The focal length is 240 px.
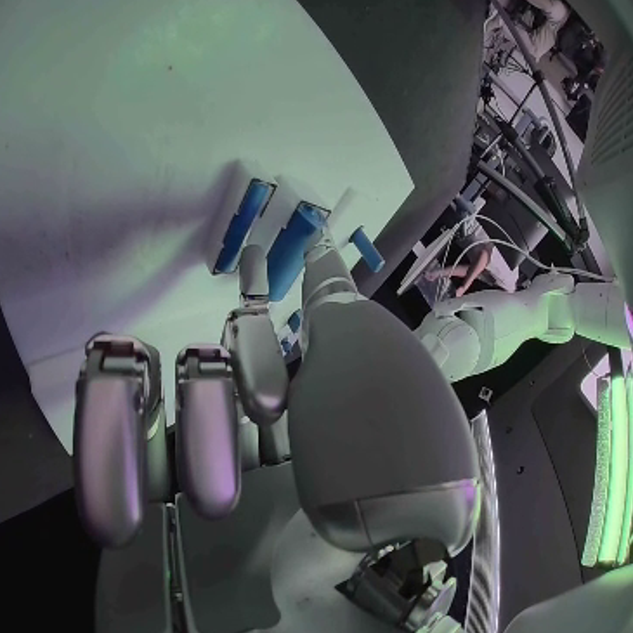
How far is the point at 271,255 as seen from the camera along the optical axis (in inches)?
5.57

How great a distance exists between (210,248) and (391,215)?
0.272 m

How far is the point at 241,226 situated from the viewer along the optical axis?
11.6 cm

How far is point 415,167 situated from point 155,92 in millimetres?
289

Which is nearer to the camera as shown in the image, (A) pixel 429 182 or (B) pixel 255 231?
(B) pixel 255 231

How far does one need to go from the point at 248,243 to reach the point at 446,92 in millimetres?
235

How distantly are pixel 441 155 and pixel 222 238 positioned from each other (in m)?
0.337

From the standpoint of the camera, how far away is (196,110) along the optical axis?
6.9 centimetres

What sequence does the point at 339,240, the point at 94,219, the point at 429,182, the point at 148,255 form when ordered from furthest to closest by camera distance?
the point at 429,182 → the point at 339,240 → the point at 148,255 → the point at 94,219

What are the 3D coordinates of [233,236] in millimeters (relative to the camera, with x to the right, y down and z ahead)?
(-44, -35, 118)

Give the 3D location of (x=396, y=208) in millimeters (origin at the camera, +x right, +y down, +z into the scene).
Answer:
(114, -122, 311)

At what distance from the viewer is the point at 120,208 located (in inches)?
2.78

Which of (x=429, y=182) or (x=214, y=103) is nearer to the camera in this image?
(x=214, y=103)

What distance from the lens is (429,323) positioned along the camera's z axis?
0.373m

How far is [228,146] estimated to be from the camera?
0.091 meters

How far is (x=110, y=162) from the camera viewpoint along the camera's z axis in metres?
0.056

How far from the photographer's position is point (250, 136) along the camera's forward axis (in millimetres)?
95

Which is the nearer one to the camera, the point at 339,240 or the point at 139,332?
the point at 139,332

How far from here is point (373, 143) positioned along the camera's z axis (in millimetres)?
166

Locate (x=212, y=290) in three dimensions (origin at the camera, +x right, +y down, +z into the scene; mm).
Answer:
(-74, -15, 157)

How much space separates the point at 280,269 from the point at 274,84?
0.083 metres

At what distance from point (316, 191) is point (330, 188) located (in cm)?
1.5

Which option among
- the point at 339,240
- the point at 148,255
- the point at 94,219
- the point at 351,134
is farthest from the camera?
the point at 339,240
